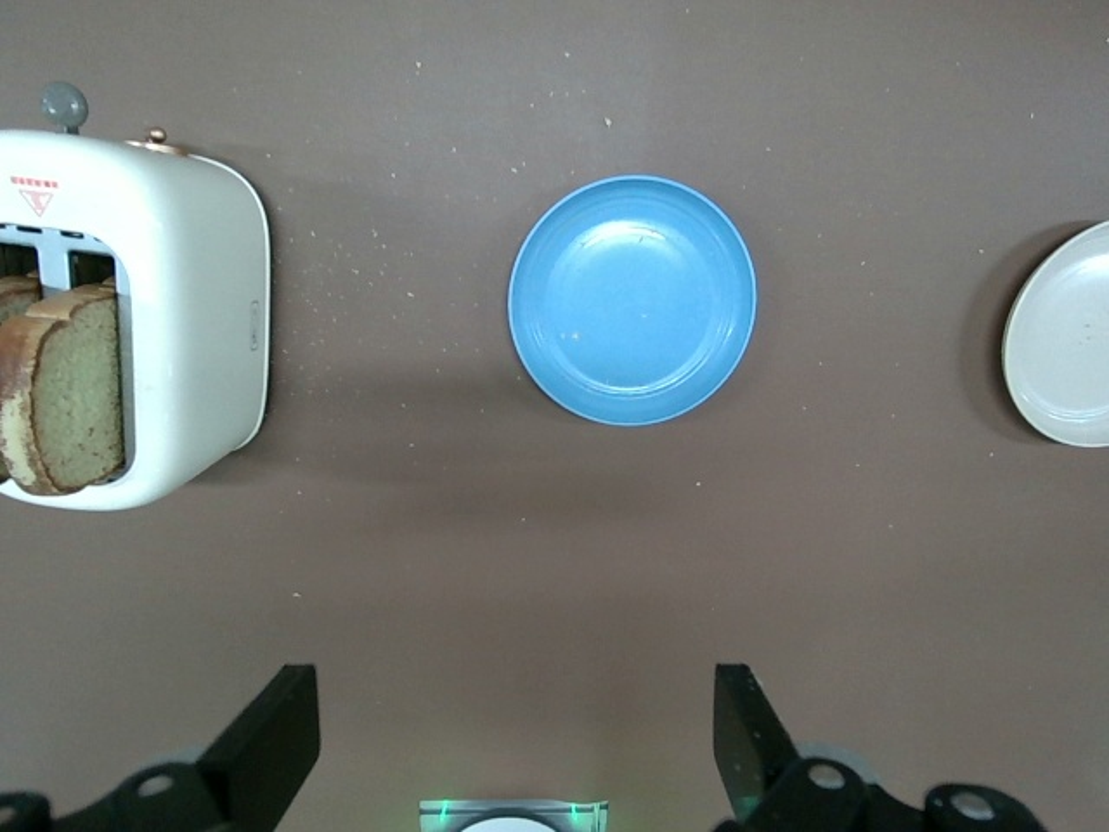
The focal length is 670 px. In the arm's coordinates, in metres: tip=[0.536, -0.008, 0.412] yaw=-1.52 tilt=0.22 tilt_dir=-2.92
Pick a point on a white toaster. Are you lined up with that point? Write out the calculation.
White toaster: at (163, 217)
Spot straight below the gripper: (528, 355)
Gap right in the picture ≈ -0.204 m
Gap up in the picture ≈ 0.114 m
Picture right, in the arm's axes = (cos(yaw), sin(yaw)) = (cos(-1.52), sin(-1.52)) = (0.051, -0.999)
Picture up, in the arm's axes = (-sin(yaw), cos(yaw)) = (0.999, 0.051)
Move = gap right × picture right + gap up × picture up = -0.204 × (0.051, -0.999) + 0.114 × (0.999, 0.051) = (0.103, 0.210) m
New position = tip + move = (0.536, -0.008) + (0.103, 0.210) = (0.639, 0.202) m
Length of the move = √(0.103² + 0.210²) = 0.234 m
Lined up (within 0.02 m)? 0.234 ≥ 0.02, so no
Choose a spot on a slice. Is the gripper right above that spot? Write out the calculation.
Slice: at (59, 351)
Spot straight below the gripper: (528, 355)
Gap right in the picture ≈ -0.237 m
Gap up in the picture ≈ 0.049 m
Picture right, in the arm's axes = (cos(yaw), sin(yaw)) = (cos(-1.52), sin(-1.52)) = (0.051, -0.999)
Picture up, in the arm's axes = (-sin(yaw), cos(yaw)) = (0.999, 0.051)
Move = gap right × picture right + gap up × picture up = -0.237 × (0.051, -0.999) + 0.049 × (0.999, 0.051) = (0.037, 0.239) m
New position = tip + move = (0.536, -0.008) + (0.037, 0.239) = (0.573, 0.231) m
Length of the move = √(0.037² + 0.239²) = 0.242 m
Lined up (within 0.02 m)? 0.242 ≥ 0.02, so no
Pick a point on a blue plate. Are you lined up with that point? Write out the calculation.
Blue plate: at (633, 276)
Spot straight below the gripper: (528, 355)
Gap right in the picture ≈ 0.087 m
Gap up in the picture ≈ 0.059 m
Picture right, in the arm's axes = (cos(yaw), sin(yaw)) = (cos(-1.52), sin(-1.52)) = (0.051, -0.999)
Picture up, in the arm's axes = (-sin(yaw), cos(yaw)) = (0.999, 0.051)
Move = gap right × picture right + gap up × picture up = 0.087 × (0.051, -0.999) + 0.059 × (0.999, 0.051) = (0.063, -0.084) m
New position = tip + move = (0.536, -0.008) + (0.063, -0.084) = (0.599, -0.092) m
Length of the move = √(0.063² + (-0.084)²) = 0.105 m
Lined up (within 0.02 m)? 0.105 ≥ 0.02, so no
